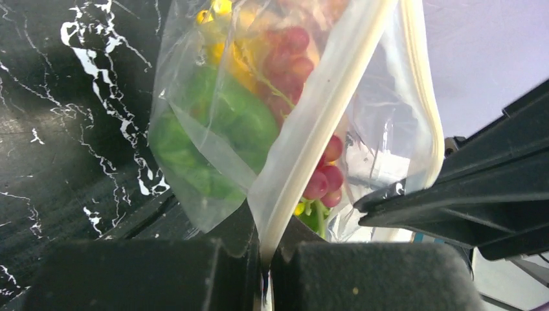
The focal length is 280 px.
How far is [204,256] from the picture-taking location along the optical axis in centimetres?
3.7

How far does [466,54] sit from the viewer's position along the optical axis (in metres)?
0.569

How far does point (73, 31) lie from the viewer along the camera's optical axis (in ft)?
0.826

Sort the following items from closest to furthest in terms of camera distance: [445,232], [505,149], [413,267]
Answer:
1. [413,267]
2. [505,149]
3. [445,232]

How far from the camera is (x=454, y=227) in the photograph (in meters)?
0.155

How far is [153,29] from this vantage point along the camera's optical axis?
1.025 ft

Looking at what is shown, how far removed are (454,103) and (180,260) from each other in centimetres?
74.7

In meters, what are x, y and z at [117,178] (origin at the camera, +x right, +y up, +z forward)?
(-0.175, -0.023, 0.320)

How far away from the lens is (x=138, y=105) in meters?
0.321

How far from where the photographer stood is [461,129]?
64.9 cm

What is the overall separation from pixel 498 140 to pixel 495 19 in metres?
0.565

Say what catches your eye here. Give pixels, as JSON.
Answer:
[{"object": "zipper", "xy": [324, 123]}]

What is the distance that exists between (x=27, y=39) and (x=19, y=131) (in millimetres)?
77

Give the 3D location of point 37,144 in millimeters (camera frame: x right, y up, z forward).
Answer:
(-209, 13, 249)

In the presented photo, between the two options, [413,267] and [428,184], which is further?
[428,184]

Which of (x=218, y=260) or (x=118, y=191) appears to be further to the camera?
(x=118, y=191)

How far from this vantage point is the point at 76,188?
0.285 m

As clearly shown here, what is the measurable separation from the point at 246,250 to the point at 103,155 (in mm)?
293
